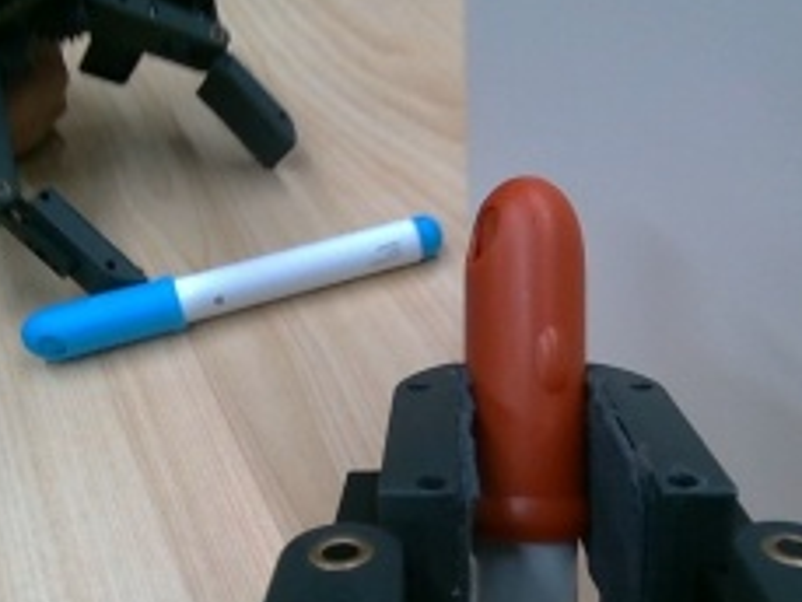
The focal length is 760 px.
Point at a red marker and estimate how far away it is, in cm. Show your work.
Location: (527, 253)
Edges: (525, 180), (525, 540)
Size in pixels = 540 − 180 = 360 px
Real size ≈ 4.8 cm
Depth = focal length × real size / size in pixels = 760 × 4.8 / 360 = 10.1 cm
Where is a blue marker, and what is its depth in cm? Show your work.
Location: (82, 327)
Edges: (27, 341), (438, 238)
Size in pixels = √((438 − 27)² + (341 − 238)²) = 424 px
Real size ≈ 13.1 cm
Depth = focal length × real size / size in pixels = 760 × 13.1 / 424 = 23.5 cm
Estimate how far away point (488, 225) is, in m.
0.107
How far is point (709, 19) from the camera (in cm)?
11.3
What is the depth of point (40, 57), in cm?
26.7
